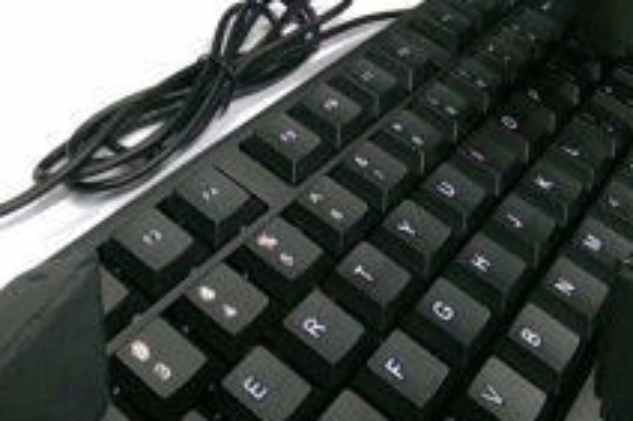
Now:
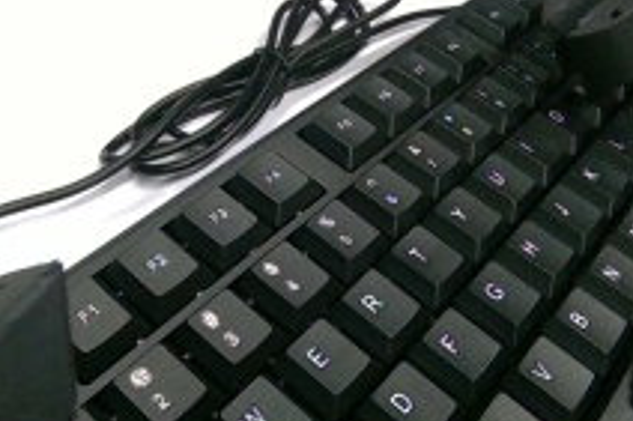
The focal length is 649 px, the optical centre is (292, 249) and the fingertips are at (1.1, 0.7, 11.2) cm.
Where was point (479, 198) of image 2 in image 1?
[428, 211]
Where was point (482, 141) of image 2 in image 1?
[432, 150]
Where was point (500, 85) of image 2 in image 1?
[451, 91]
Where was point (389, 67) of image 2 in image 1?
[337, 74]
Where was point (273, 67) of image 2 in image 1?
[217, 75]
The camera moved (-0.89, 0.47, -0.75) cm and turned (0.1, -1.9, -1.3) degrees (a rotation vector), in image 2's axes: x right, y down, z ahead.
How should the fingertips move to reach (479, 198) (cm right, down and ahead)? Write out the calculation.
In image 1: (428, 211)
Lens distortion: small
With the camera's turn undone = (428, 211) rotated by (-0.1, 1.9, 1.3) degrees = (451, 215)
Parallax in x = 451 - 479 = -28 px
Pixels from centre = 451 - 292 = 159 px
Depth = (focal length * move right - pixels from centre * move ahead) / parallax = (649 * (-0.89) - 159 * (-0.75)) / (-28) = (-577.61 - (-119.25)) / (-28) = -458.36 / (-28) = 16.4 cm
Right of the camera = (x - centre x) * depth / focal length = (479 - 292) * 16.4 / 649 = 4.7 cm
Down from the camera = (y - centre y) * depth / focal length = (198 - 249) * 16.4 / 649 = -1.3 cm
From the fingertips = (right, down, depth) - fingertips = (4.7, -1.3, 16.4) - (1.1, 0.7, 11.2) = (3.6, -2.0, 5.2) cm
Is that point where the fingertips would close? no
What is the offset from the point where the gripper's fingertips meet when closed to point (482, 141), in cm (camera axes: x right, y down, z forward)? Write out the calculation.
In image 1: (432, 150)
Lens distortion: small
With the camera's turn undone = (432, 150) rotated by (-0.1, 1.9, 1.3) degrees = (457, 154)
Parallax in x = 457 - 482 = -25 px
Pixels from centre = 457 - 292 = 165 px
Depth = (focal length * move right - pixels from centre * move ahead) / parallax = (649 * (-0.89) - 165 * (-0.75)) / (-25) = (-577.61 - (-123.75)) / (-25) = -453.86 / (-25) = 18.2 cm
Right of the camera = (x - centre x) * depth / focal length = (482 - 292) * 18.2 / 649 = 5.3 cm
Down from the camera = (y - centre y) * depth / focal length = (141 - 249) * 18.2 / 649 = -3.0 cm
From the fingertips = (right, down, depth) - fingertips = (5.3, -3.0, 18.2) - (1.1, 0.7, 11.2) = (4.2, -3.7, 7.0) cm
Is that point where the fingertips would close? no
